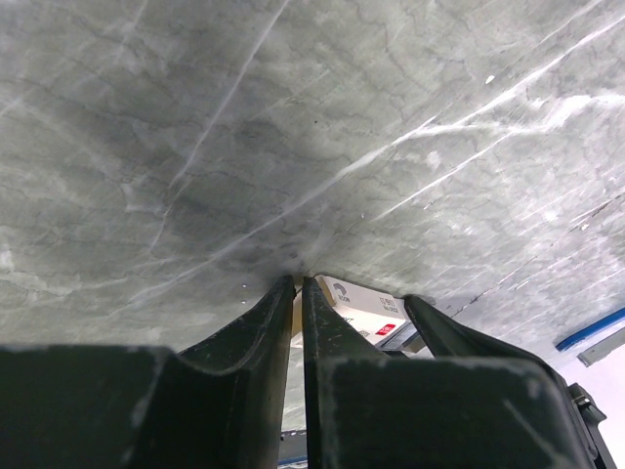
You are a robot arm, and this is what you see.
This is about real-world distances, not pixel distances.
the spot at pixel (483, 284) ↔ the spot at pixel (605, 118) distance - 11 centimetres
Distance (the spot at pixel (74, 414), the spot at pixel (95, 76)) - 7 centimetres
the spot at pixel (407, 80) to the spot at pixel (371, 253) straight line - 7 centimetres
